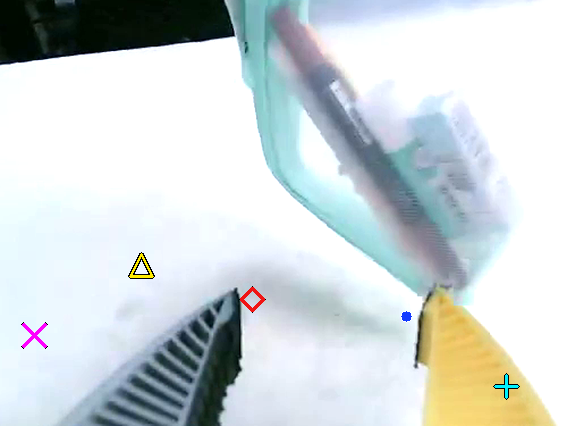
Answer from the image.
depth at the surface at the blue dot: 291 millimeters.
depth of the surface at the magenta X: 279 millimeters.
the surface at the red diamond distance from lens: 296 millimeters.
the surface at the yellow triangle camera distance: 311 millimeters.
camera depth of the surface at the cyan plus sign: 94 millimeters.
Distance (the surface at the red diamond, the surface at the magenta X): 120 millimeters.
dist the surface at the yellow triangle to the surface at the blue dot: 160 millimeters.
